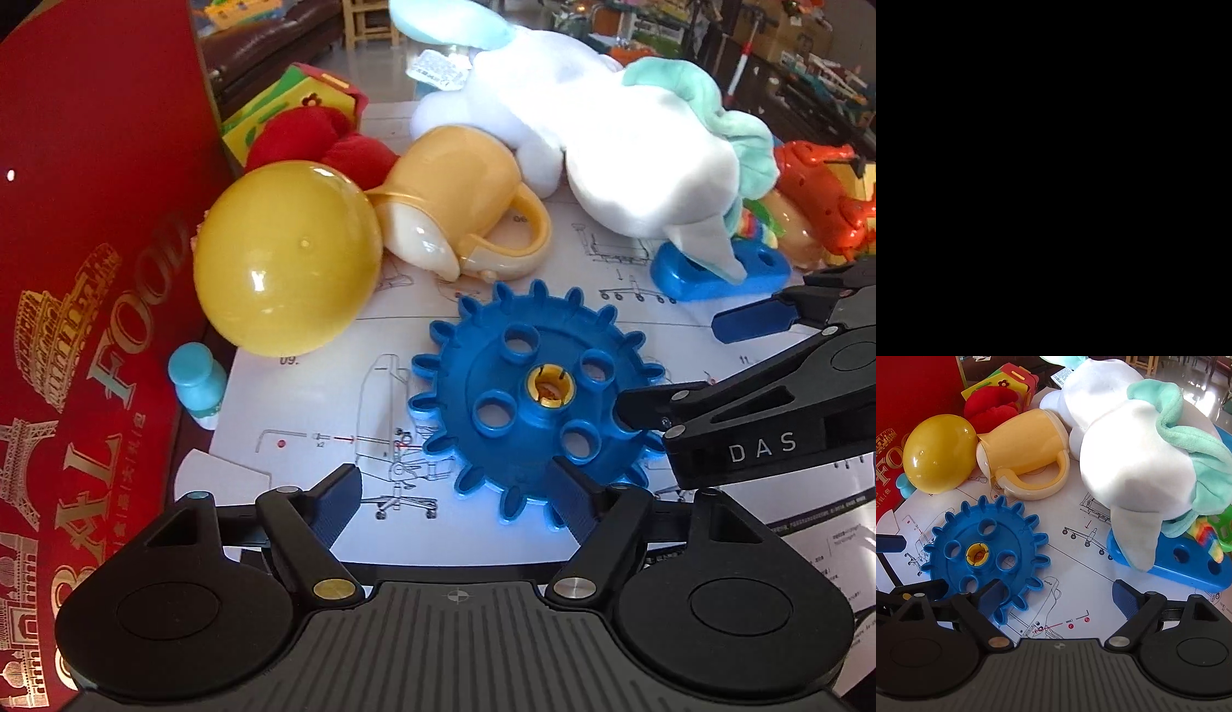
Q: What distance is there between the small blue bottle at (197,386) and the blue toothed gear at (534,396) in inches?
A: 6.6 in
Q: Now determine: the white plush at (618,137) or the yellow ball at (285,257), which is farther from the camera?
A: I think the white plush.
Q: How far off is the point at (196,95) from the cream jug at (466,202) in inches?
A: About 7.7 in apart.
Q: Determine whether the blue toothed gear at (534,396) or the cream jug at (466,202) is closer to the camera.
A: Looks like the blue toothed gear.
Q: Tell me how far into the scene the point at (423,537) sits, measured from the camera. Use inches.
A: The camera is 6.3 in from the point at (423,537).
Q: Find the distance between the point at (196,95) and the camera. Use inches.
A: Roughly 6.9 in.
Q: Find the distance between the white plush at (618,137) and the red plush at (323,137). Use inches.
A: Straight line: 7.0 in.
